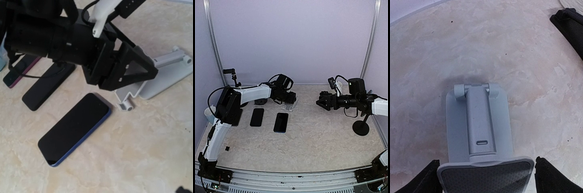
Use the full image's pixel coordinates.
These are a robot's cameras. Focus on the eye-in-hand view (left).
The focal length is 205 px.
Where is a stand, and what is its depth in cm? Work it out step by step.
Pixel: (169, 70)
Edges: (118, 98), (189, 56)
Span in pixels = sqrt((189 - 118)^2 + (98 - 56)^2) = 82 px
Real span ≈ 14.3 cm
Distance = focal length * real span / span in pixels = 205 * 14.3 / 82 = 35.8 cm
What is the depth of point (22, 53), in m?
0.25
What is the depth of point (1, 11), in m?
0.20
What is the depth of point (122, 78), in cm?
28.1
